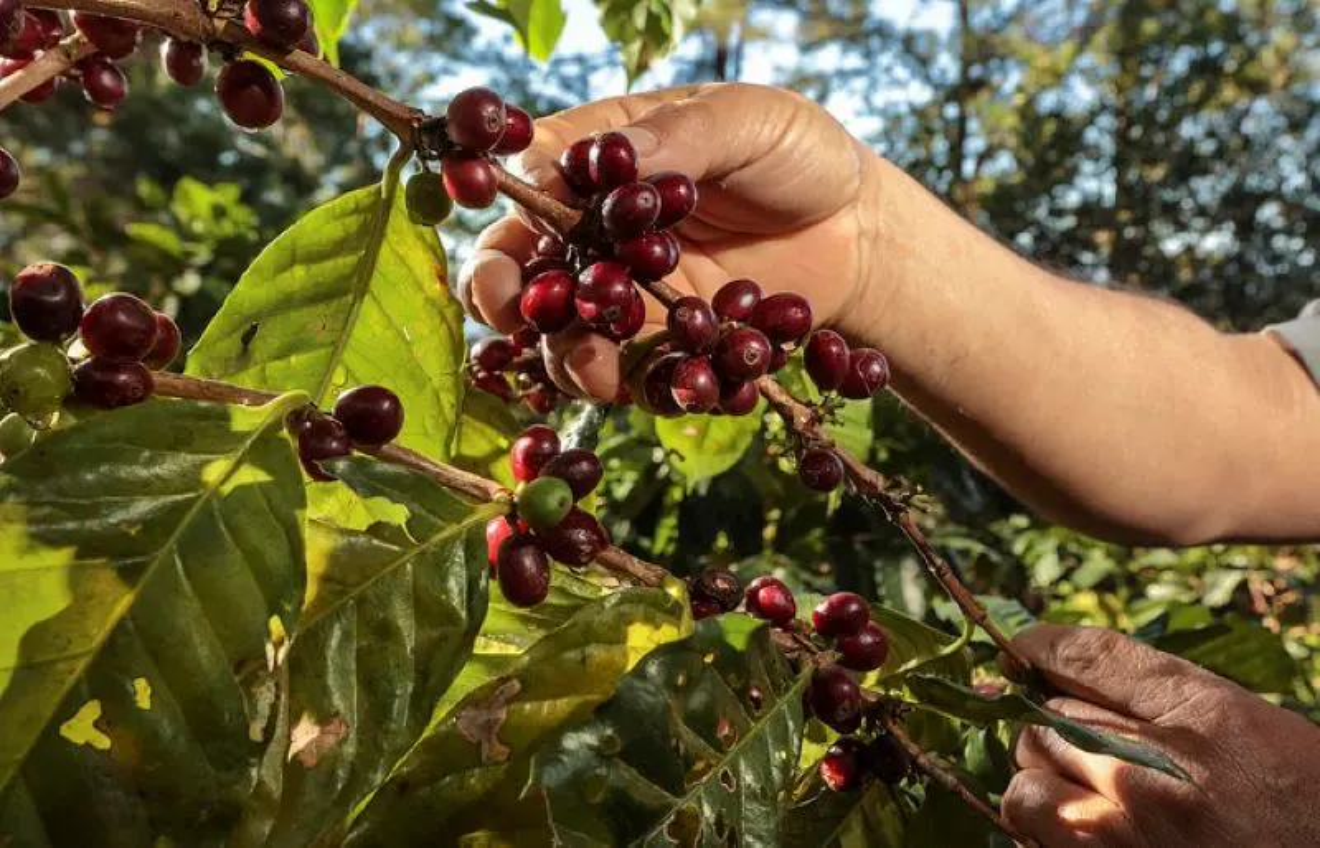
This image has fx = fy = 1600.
Prompt: How wide does the green leaf at (347, 314) measure? Answer in cm. Digits only.
Response: 5.5

Prompt: What size is the coffee cherry cluster at (545, 517) along its longest edge? Answer in cm. Digits only.
Response: 3.5

Prompt: Check whether the coffee cherry cluster at (545, 517) measures more than 1 cm from side to side. (yes/no)
Response: Yes.

